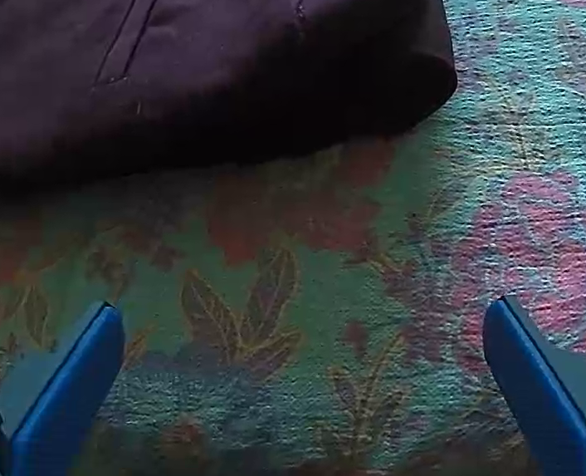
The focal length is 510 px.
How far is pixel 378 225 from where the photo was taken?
138 millimetres

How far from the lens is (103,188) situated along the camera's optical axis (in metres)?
0.17

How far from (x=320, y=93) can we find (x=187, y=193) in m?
0.05

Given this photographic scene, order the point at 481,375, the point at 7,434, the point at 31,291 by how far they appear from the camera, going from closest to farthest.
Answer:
the point at 7,434, the point at 481,375, the point at 31,291

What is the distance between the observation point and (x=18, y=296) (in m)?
0.16

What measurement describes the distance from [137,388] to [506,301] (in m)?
0.10

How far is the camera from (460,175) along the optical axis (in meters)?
0.14

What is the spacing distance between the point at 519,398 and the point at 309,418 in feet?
0.17

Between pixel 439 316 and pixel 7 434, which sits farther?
pixel 439 316

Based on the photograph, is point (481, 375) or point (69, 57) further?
point (69, 57)

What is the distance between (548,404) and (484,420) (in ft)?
0.11

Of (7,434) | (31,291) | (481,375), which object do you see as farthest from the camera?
(31,291)

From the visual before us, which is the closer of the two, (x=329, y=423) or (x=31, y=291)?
(x=329, y=423)

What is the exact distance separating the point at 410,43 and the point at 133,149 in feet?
0.29

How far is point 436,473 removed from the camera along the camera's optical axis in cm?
10.8

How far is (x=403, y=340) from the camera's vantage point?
123mm

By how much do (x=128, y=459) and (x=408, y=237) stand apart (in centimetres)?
10.0

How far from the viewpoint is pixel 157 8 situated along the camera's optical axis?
160 millimetres

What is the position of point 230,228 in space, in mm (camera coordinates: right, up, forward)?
(-18, 3, 148)

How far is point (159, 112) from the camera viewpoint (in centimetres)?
14.0

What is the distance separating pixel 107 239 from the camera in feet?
0.52

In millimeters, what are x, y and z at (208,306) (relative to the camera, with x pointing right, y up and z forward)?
(-23, -20, 139)

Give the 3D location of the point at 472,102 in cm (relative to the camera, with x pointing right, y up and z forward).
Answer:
(5.7, 4.2, 14.8)
